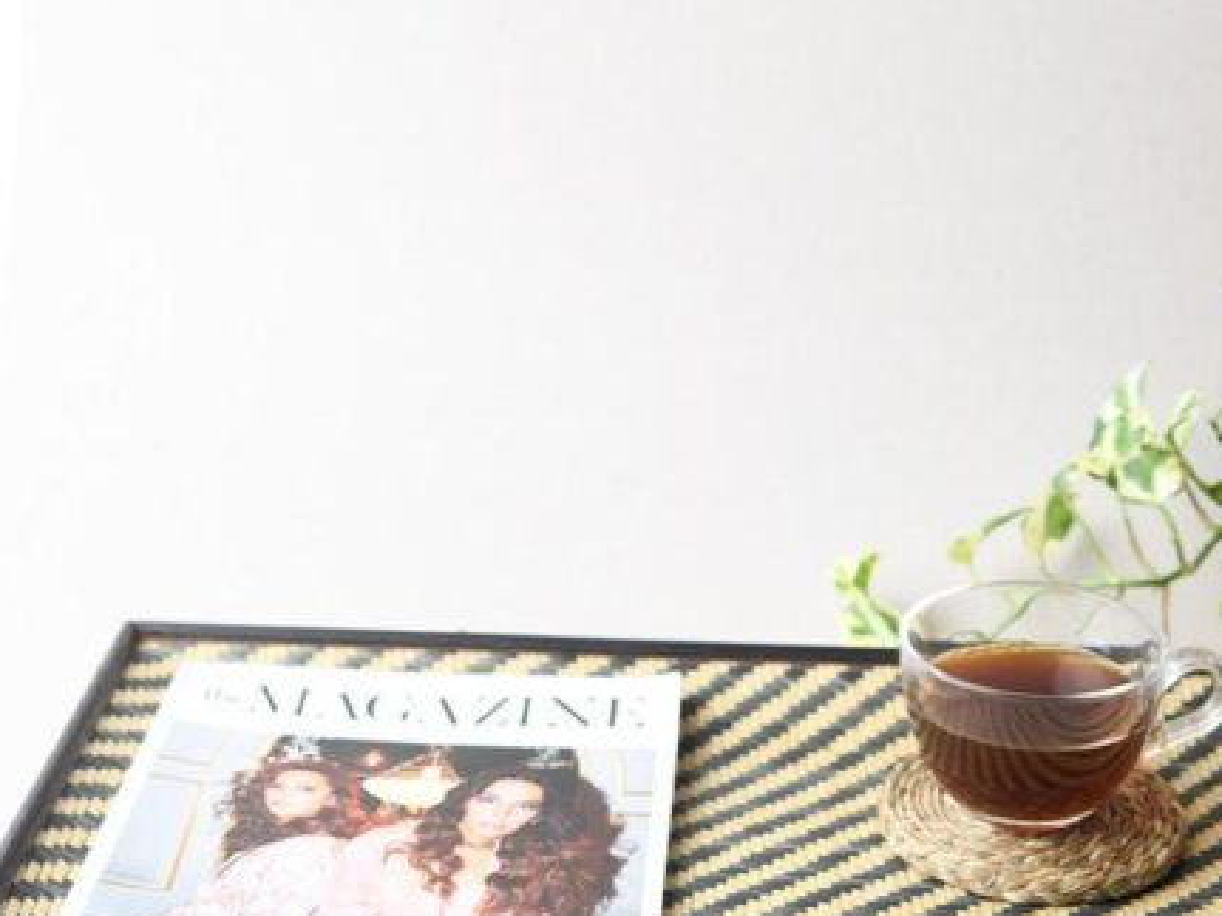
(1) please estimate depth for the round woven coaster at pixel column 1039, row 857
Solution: About 1.108 m.
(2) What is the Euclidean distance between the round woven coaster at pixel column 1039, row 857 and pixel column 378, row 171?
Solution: About 0.361 m.
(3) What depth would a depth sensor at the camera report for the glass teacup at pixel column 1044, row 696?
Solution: About 1.097 m.
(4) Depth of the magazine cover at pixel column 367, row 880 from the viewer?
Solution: About 1.092 m.
